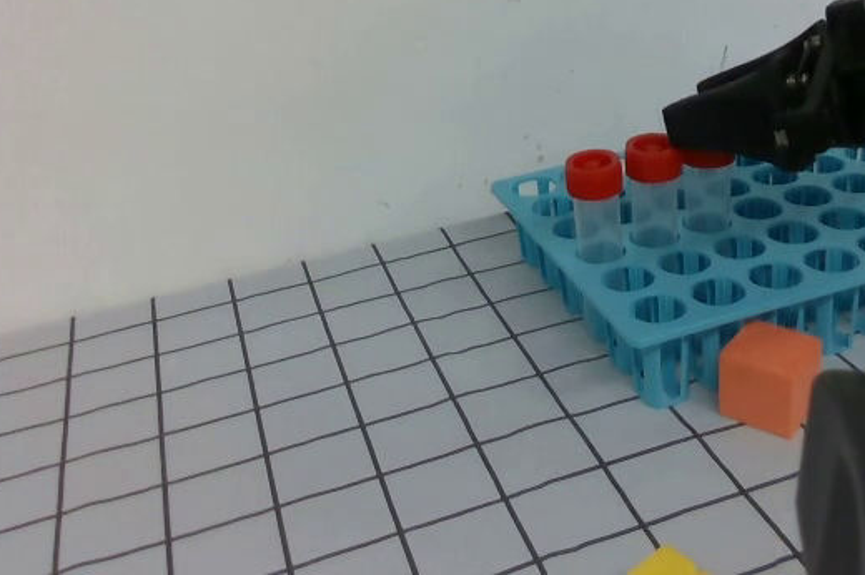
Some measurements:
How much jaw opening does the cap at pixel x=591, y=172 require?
0.028 m

